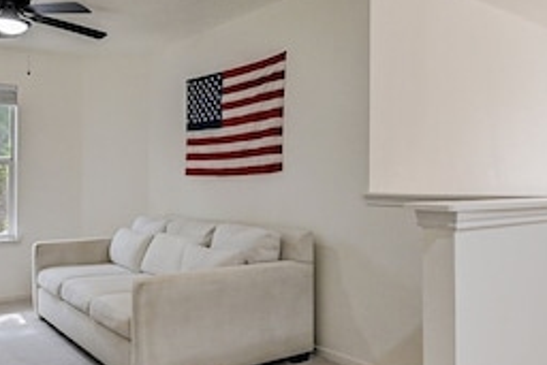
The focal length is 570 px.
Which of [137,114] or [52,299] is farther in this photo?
[137,114]

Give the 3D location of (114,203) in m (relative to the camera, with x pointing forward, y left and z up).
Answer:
(6.32, 1.66, -0.24)

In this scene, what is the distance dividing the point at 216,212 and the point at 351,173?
1.74m

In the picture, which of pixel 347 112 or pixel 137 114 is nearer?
pixel 347 112

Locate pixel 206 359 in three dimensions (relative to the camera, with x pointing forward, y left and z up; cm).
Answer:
(327, 36, -101)

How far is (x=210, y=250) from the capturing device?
3.97 m

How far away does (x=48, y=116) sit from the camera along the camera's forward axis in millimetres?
6055

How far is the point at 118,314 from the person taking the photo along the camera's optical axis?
326cm

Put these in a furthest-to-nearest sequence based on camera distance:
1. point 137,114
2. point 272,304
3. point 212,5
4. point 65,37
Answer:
1. point 137,114
2. point 65,37
3. point 212,5
4. point 272,304

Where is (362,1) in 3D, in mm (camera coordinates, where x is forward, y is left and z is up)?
(3475, -556, 1099)

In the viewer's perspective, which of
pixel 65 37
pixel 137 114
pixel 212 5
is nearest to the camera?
pixel 212 5

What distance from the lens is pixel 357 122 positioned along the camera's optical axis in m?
3.50

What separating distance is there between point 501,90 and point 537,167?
80cm

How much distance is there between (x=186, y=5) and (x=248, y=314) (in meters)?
2.39

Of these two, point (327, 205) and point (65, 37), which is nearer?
point (327, 205)

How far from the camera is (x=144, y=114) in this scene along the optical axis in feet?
20.8

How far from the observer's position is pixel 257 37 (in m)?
4.47

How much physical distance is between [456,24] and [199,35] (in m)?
2.35

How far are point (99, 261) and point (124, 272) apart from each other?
0.68 metres

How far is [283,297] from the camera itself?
3632 mm

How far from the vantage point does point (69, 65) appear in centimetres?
617

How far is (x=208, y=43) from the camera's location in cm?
514

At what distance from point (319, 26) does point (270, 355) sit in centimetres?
216
